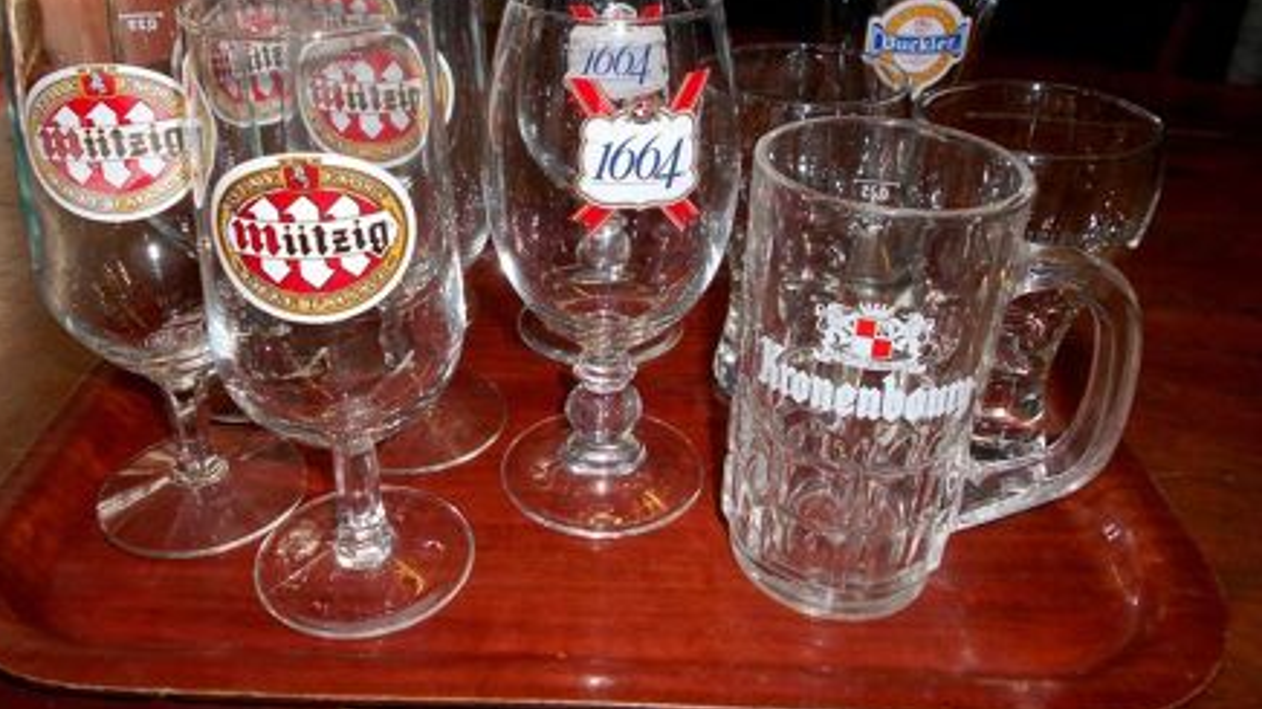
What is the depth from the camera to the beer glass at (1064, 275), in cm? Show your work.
Edges: (1017, 80), (1067, 494)
Real size across the line of sight ≈ 13.7 cm
Size in the image = √((1067 - 1017)² + (494 - 80)²) = 417 px
Focal length ≈ 1040 px
Distance = focal length × real size / size in the image = 1040 × 13.7 / 417 = 34.2 cm
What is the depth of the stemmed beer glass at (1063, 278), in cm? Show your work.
Edges: (1022, 80), (1066, 495)
Real size across the line of sight ≈ 13.7 cm
Size in the image = √((1066 - 1022)² + (495 - 80)²) = 417 px
Distance = focal length × real size / size in the image = 1040 × 13.7 / 417 = 34.2 cm
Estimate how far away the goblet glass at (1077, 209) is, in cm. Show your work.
Edges: (976, 80), (1036, 452)
Real size across the line of sight ≈ 12.4 cm
Size in the image = √((1036 - 976)² + (452 - 80)²) = 377 px
Distance = focal length × real size / size in the image = 1040 × 12.4 / 377 = 34.2 cm
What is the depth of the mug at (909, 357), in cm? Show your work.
Edges: (881, 118), (881, 618)
Real size across the line of sight ≈ 13.7 cm
Size in the image = 618 - 118 = 500 px
Distance = focal length × real size / size in the image = 1040 × 13.7 / 500 = 28.5 cm
